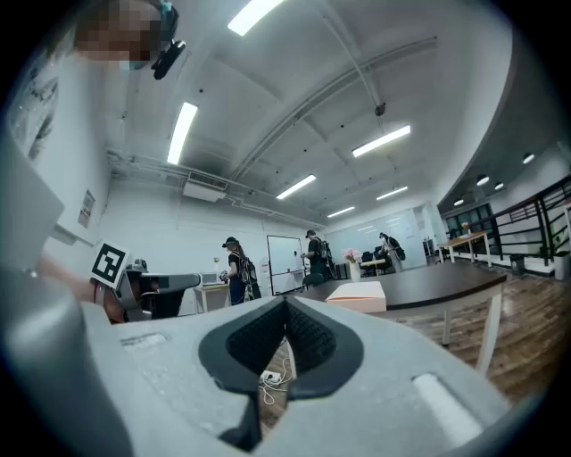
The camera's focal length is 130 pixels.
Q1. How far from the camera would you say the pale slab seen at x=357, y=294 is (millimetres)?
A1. 548

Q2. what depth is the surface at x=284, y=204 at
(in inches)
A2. 212.0

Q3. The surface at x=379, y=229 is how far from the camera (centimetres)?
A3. 512.6

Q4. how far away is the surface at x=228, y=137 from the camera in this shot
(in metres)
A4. 2.384

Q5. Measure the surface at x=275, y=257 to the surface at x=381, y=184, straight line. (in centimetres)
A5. 524.0

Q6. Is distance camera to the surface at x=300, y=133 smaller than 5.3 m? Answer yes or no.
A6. Yes

